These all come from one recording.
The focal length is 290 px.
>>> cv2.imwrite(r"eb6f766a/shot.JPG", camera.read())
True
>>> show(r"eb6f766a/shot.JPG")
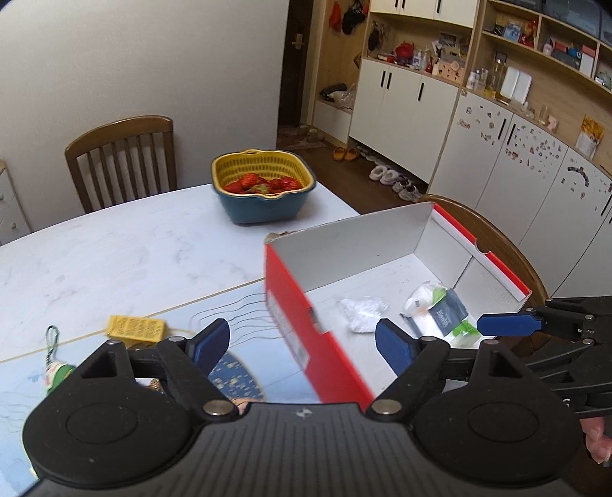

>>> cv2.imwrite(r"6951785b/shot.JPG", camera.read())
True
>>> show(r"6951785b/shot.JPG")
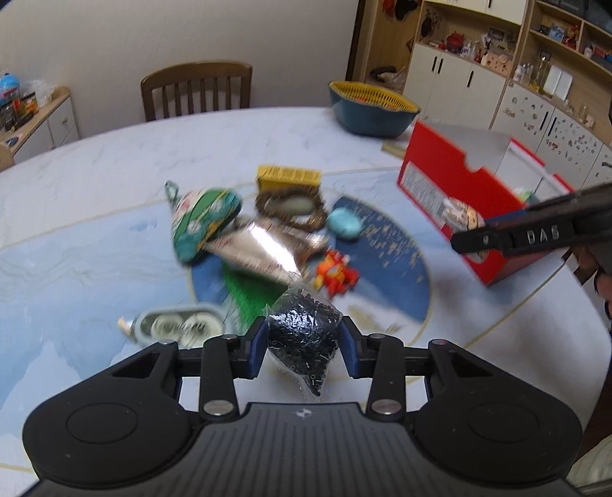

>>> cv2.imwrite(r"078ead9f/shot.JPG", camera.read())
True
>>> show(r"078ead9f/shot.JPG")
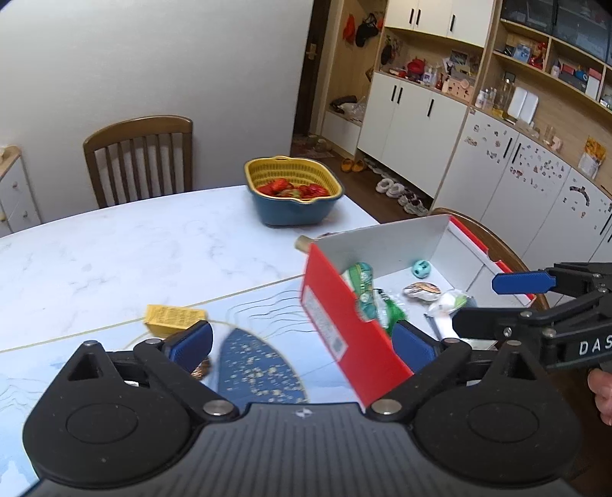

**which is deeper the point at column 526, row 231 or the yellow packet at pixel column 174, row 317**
the point at column 526, row 231

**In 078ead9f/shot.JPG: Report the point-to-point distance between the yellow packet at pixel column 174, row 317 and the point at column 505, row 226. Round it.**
77 inches

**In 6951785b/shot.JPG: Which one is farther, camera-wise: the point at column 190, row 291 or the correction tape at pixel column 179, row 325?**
the point at column 190, row 291

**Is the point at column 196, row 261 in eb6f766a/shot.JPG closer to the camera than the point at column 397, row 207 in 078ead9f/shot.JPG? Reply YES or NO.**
YES

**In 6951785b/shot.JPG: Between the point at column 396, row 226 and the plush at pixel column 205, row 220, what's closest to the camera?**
the plush at pixel column 205, row 220

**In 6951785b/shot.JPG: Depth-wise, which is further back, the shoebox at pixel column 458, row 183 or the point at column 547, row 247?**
the shoebox at pixel column 458, row 183

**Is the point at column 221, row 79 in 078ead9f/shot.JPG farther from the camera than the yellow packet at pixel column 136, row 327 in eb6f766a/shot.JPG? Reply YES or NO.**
YES

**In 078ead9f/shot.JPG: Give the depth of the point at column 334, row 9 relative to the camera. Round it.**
85 inches

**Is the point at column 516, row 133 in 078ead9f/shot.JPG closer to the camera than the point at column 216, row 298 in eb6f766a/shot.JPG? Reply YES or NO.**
NO

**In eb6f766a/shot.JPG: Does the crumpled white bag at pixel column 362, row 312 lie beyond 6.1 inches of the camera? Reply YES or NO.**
YES

